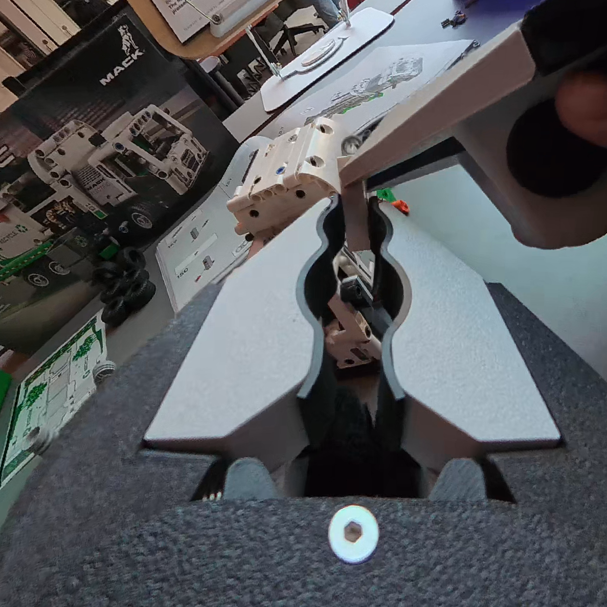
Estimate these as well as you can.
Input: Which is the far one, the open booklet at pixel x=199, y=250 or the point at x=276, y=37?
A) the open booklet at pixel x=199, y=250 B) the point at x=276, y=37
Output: B)
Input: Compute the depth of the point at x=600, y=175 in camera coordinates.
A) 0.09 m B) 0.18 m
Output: A)
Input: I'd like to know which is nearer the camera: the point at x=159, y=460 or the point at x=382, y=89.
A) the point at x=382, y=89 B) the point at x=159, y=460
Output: B)
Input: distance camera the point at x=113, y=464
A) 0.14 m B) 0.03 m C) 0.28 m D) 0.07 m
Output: D)
